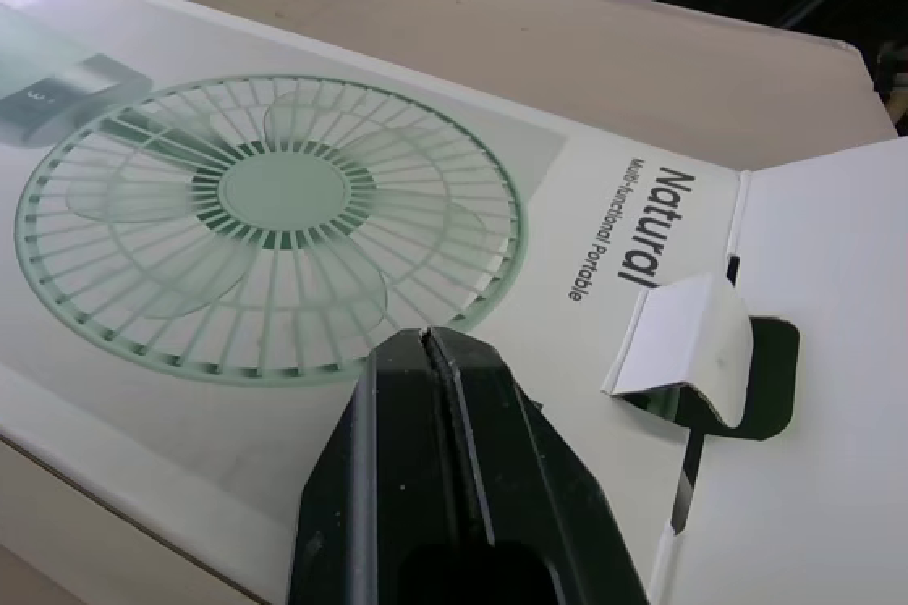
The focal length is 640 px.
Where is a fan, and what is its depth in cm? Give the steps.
Position in the image: (232, 230)
Edges: (16, 230), (525, 230)
Apparent size = 525 − 16 = 509 px
True size ≈ 10.6 cm
Depth = focal length × true size ÷ apparent size = 640 × 10.6 ÷ 509 = 13.3 cm
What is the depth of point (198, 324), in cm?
11.4
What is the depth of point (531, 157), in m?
0.163
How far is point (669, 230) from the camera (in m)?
0.148
